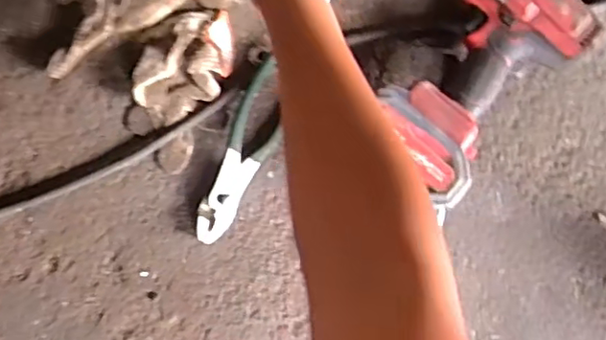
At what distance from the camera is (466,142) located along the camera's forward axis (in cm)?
58.5

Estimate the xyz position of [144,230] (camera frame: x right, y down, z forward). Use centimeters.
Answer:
(-15.1, 5.8, 58.2)

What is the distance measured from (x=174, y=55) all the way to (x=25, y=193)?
0.190 metres

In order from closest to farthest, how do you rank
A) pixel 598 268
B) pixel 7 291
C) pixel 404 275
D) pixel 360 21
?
1. pixel 404 275
2. pixel 7 291
3. pixel 360 21
4. pixel 598 268

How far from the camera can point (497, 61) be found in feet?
1.963

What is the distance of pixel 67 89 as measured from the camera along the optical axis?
55.1cm

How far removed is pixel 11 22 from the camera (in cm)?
53.6

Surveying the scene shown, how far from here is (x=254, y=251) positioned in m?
0.612

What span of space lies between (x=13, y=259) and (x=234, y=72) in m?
0.271

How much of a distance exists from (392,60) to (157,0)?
24.8 centimetres

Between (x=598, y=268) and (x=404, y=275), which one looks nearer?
(x=404, y=275)

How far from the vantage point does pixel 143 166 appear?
580 mm

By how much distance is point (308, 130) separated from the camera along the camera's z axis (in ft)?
1.396

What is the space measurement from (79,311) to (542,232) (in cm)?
48.3

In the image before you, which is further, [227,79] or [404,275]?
[227,79]

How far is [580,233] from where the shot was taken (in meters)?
0.704

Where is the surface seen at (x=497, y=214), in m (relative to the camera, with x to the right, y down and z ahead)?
(0.200, 0.045, 0.678)

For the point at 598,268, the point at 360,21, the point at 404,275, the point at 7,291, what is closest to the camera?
the point at 404,275

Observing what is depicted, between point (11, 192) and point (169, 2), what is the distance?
9.05 inches

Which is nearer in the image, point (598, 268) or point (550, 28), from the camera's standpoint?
point (550, 28)

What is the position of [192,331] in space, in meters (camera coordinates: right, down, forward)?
(-0.107, 0.156, 0.600)

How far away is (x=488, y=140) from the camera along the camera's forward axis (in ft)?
2.215

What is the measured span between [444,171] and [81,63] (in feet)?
1.123
